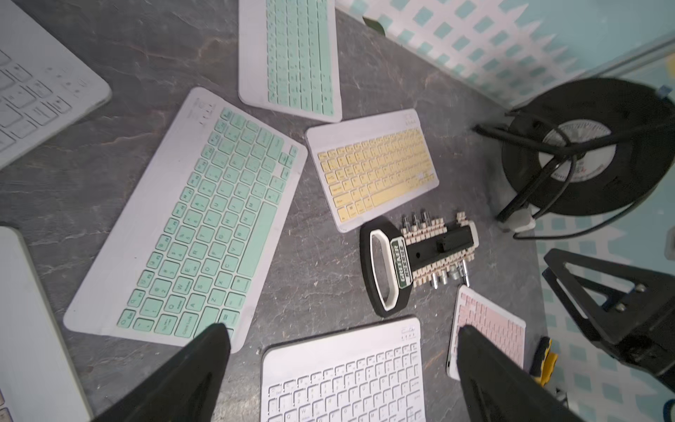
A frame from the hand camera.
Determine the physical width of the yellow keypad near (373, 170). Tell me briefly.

That'd be about 9.9 cm.

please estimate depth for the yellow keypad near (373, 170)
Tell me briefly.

Around 38.5 cm.

